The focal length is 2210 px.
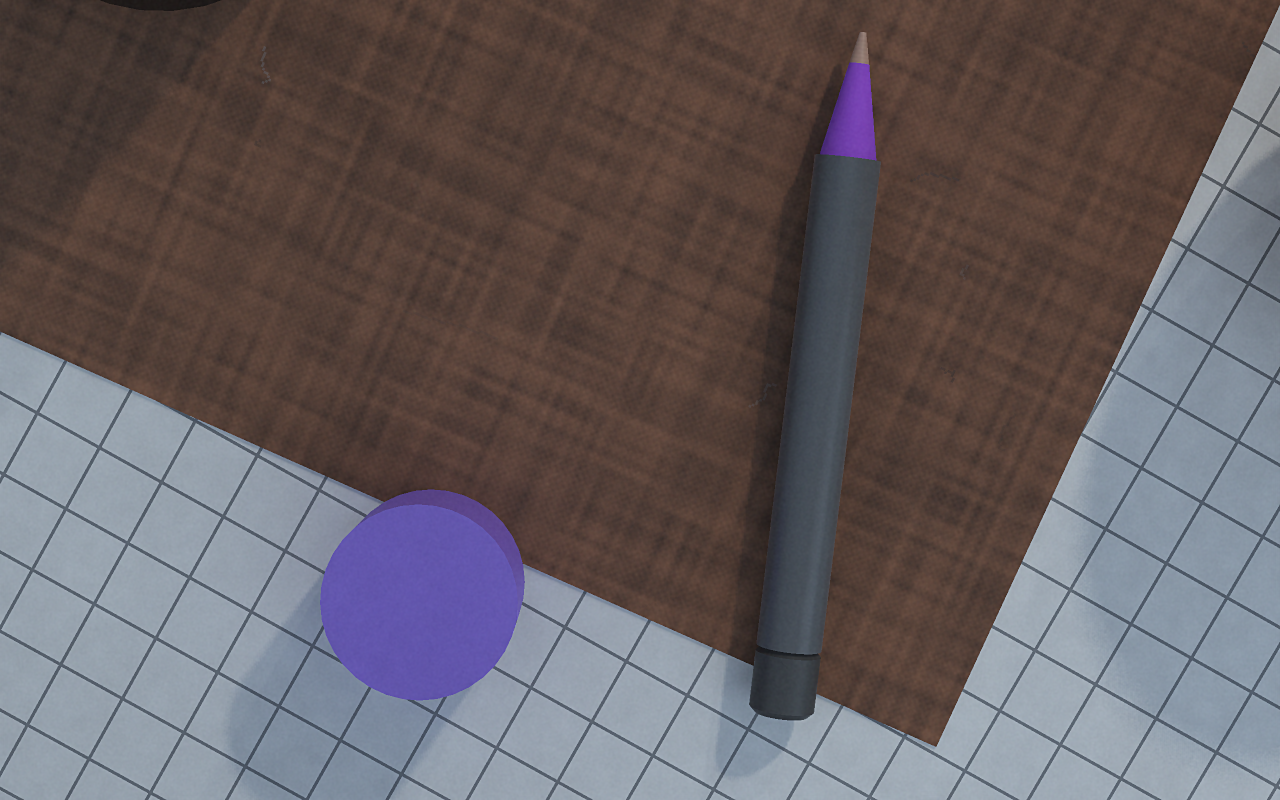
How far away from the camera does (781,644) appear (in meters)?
0.357

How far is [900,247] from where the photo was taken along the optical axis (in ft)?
1.191

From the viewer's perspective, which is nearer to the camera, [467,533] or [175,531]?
[467,533]

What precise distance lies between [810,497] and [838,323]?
0.028 m

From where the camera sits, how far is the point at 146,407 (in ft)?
1.198

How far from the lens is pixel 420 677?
34.6 cm

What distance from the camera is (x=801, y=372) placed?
0.355m

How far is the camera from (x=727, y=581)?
0.367m

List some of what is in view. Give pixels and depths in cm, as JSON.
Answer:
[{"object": "pen", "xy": [818, 404], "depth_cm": 35.4}]

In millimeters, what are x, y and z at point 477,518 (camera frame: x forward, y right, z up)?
(349, -26, -19)

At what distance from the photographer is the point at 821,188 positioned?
353mm

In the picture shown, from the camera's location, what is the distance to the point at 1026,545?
366 mm

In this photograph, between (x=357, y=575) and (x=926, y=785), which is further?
(x=926, y=785)

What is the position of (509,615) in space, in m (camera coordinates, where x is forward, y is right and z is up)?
(0.345, -0.020, -0.034)

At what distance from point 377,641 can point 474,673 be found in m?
0.016

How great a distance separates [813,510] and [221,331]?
0.332ft

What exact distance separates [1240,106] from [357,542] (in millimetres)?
159
